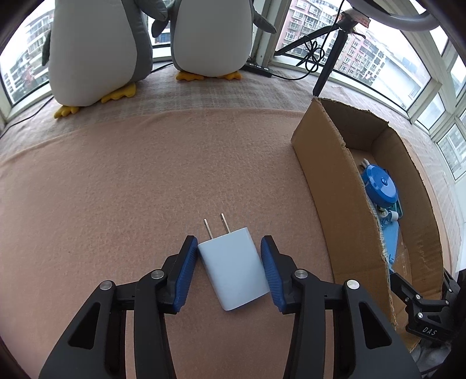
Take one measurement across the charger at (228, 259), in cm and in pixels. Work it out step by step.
Real size ≈ 3.5 cm
Edges: (205, 269), (256, 248)
Size in the image = √((256 − 205)² + (269 − 248)²) = 55 px
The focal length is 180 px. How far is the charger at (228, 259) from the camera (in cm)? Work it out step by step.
Depth = focal length × real size / size in the image = 180 × 3.5 / 55 = 11.5 cm
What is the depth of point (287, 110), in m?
0.223
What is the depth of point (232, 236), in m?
0.114
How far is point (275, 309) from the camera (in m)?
0.109
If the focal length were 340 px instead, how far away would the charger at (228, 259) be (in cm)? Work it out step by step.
Depth = focal length × real size / size in the image = 340 × 3.5 / 55 = 21.6 cm
